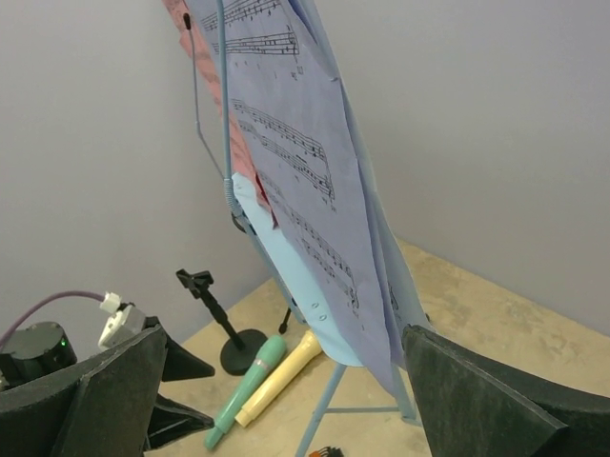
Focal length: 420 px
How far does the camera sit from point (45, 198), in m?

0.747

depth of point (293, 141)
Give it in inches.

7.5

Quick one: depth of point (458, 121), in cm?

66.4

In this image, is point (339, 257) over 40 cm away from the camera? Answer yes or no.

No

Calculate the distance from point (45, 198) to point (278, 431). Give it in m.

0.598

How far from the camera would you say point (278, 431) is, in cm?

70.2

